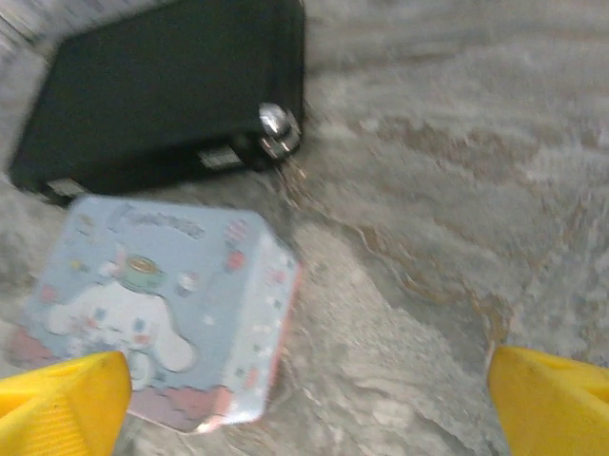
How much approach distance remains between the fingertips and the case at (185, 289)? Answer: 0.12 m
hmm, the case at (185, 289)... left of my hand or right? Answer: left
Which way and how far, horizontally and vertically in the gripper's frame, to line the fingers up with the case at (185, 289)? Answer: left 0.07 m, then down 0.06 m
